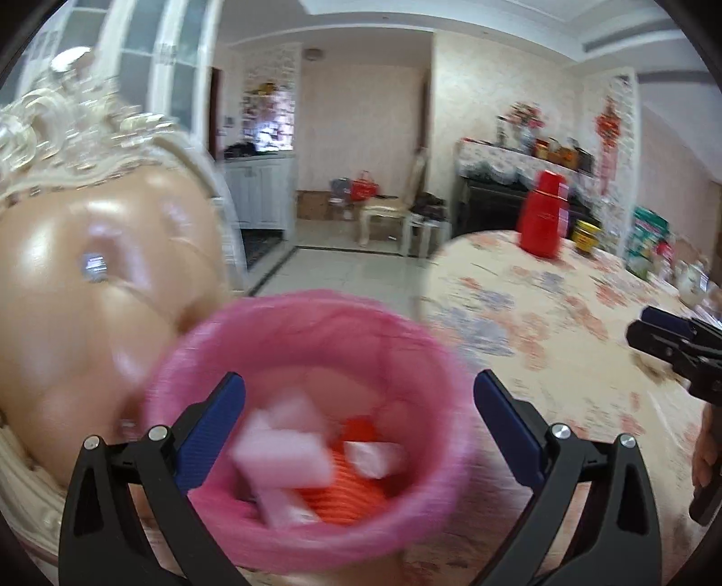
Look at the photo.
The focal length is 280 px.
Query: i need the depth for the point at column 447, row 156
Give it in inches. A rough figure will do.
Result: Approximately 94 in.
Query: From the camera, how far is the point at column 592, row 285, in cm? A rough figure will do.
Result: Estimated at 50 cm.
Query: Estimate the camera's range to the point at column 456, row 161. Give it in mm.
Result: The point at column 456, row 161 sits about 2382 mm away.
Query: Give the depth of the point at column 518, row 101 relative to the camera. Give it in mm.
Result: About 1967 mm.
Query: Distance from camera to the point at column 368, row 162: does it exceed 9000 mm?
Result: Nope
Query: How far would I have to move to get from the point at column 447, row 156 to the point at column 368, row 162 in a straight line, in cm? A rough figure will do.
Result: Best guess: 161 cm.
